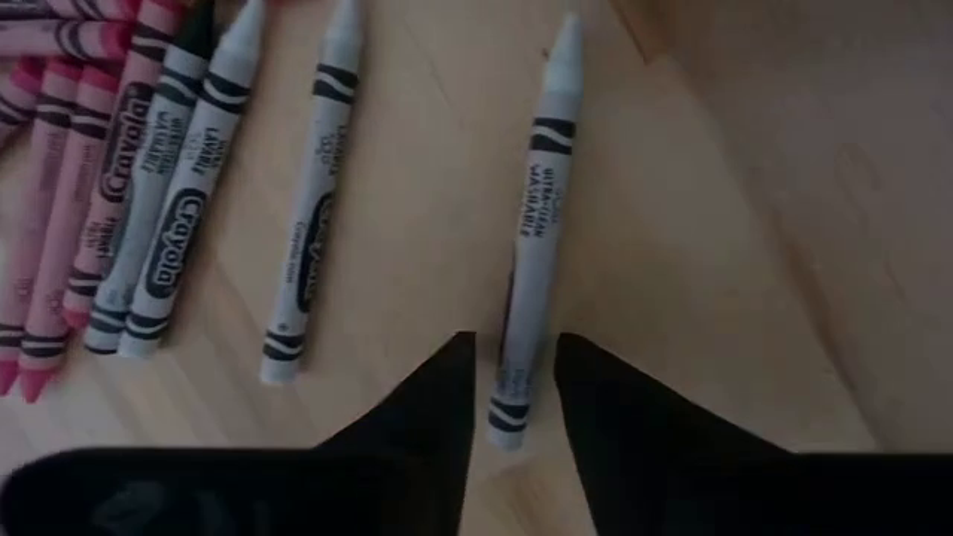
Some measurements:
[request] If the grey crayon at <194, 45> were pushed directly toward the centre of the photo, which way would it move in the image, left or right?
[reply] Right.
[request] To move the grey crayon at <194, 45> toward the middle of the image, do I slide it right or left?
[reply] Right.
